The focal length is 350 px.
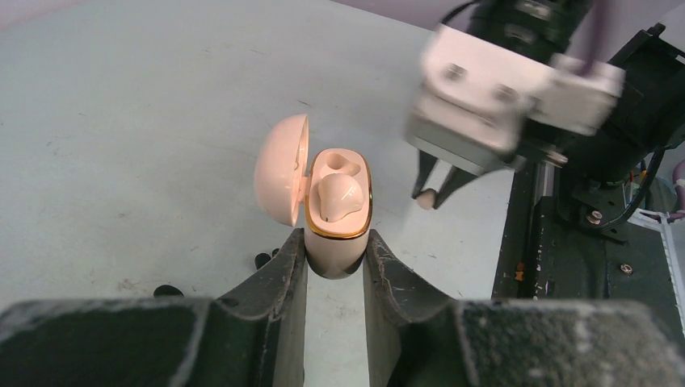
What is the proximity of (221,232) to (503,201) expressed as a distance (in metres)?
0.286

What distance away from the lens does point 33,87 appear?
40.8cm

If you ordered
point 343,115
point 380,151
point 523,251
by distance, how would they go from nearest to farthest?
point 523,251
point 380,151
point 343,115

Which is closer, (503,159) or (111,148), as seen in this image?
(503,159)

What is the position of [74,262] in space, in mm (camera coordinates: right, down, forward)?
(-216, 55, 274)

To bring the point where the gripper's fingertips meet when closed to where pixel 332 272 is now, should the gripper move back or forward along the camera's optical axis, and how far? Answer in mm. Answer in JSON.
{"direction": "back", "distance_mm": 30}

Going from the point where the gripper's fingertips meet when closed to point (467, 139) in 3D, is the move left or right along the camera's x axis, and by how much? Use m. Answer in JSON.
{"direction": "right", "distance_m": 0.049}

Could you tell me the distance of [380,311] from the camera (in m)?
0.083

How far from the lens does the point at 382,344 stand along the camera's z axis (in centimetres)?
7.9

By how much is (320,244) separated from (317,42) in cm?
51.1

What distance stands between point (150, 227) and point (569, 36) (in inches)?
13.17

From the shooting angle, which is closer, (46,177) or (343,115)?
(46,177)

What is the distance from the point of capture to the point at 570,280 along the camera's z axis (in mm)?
309

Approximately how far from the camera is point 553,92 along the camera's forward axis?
0.119 m

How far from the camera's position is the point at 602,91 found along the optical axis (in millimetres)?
108

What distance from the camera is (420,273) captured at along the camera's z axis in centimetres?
30.2

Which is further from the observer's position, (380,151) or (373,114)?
(373,114)

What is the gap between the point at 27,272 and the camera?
0.265m

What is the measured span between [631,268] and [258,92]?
447mm

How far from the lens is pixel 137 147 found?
1.191ft

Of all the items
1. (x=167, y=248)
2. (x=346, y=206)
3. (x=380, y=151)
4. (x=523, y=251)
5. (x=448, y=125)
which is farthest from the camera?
(x=380, y=151)

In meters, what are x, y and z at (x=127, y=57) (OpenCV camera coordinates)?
(-0.296, -0.186, 0.468)

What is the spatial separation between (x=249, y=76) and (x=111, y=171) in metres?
0.214

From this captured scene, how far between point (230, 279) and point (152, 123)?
0.222 metres

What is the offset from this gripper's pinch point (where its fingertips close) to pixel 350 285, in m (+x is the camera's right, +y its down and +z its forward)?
(0.007, 0.058, 0.138)

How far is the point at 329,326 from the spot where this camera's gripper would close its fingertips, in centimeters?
14.2

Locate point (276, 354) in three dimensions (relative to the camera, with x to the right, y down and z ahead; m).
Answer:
(-0.013, 0.030, 0.065)
